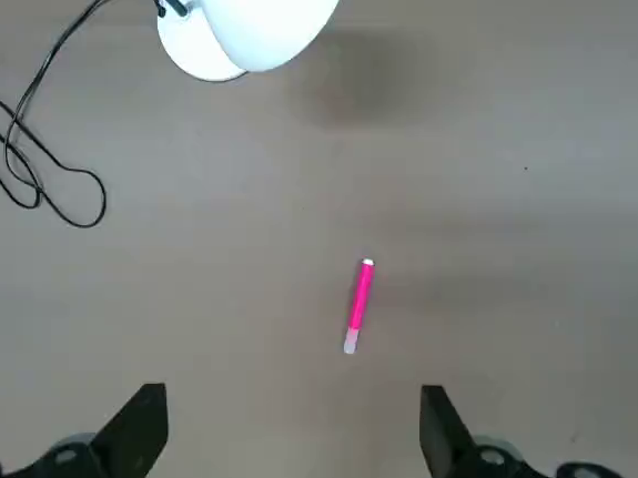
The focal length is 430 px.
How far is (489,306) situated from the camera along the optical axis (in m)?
0.590

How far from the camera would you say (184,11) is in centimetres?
52.7

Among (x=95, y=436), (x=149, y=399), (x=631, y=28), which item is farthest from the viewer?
(x=631, y=28)

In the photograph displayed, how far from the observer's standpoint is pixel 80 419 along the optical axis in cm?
60.6

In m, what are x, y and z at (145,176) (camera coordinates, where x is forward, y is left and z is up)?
(0.572, 0.229, 0.082)

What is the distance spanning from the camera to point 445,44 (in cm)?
55.5

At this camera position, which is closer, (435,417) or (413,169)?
(435,417)

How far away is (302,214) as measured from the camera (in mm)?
577

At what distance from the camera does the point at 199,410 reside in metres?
0.605

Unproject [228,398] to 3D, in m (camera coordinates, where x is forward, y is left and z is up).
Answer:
(0.603, 0.129, -0.227)

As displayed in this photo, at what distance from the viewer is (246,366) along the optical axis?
59.9 centimetres

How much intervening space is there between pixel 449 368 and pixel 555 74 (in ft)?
1.363

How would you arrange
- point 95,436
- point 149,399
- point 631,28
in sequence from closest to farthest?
point 95,436 < point 149,399 < point 631,28

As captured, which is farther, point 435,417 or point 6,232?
point 6,232

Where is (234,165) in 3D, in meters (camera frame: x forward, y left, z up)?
(0.570, 0.111, 0.096)

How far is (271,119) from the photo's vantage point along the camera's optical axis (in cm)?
56.4

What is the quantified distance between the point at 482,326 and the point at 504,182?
19.9cm

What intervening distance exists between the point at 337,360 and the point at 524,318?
26.6 cm

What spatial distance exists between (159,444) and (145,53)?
1.801 feet

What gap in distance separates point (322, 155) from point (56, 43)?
36.9 centimetres

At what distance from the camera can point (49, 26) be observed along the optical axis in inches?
21.72

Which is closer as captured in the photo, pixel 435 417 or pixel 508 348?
pixel 435 417

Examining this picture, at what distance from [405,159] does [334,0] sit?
0.314m
